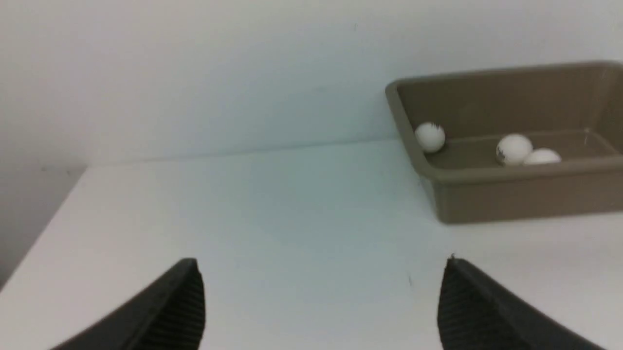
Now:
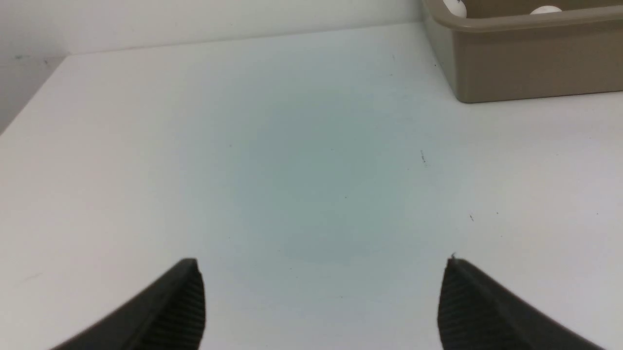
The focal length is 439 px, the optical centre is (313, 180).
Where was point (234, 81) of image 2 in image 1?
[242, 199]
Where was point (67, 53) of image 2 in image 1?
[87, 165]
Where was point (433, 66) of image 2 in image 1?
[418, 186]
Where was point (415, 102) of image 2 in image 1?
[402, 225]
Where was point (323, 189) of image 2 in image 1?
[324, 317]
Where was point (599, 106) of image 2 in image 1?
[562, 232]
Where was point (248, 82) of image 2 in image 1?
[254, 200]
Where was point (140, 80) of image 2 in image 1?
[157, 196]
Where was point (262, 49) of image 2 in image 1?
[265, 164]
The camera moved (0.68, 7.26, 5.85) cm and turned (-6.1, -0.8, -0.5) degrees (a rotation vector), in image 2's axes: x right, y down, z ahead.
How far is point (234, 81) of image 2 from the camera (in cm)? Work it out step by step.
Same point in image 1: (242, 199)
Lens distortion: small
Corrected for the turn = (242, 199) rotated by (6.1, 0.8, 0.5) degrees = (248, 152)
Parallax in y = 152 - 81 = 71 px
Pixels from centre = 152 - 180 = -28 px
Depth = (focal length × move down - pixels from centre × move ahead) / parallax = (439 × 7.26 - (-28) × 5.85) / 71 = (3187.14 - (-163.8)) / 71 = 3350.94 / 71 = 47.2 cm
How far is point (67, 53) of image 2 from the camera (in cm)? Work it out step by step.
Same point in image 1: (87, 165)
Lens distortion: small
Corrected for the turn = (87, 165) rotated by (6.1, 0.8, 0.5) degrees = (93, 116)
Parallax in y = 116 - 53 = 63 px
Pixels from centre = 116 - 180 = -64 px
Depth = (focal length × move down - pixels from centre × move ahead) / parallax = (439 × 7.26 - (-64) × 5.85) / 63 = (3187.14 - (-374.4)) / 63 = 3561.54 / 63 = 56.5 cm
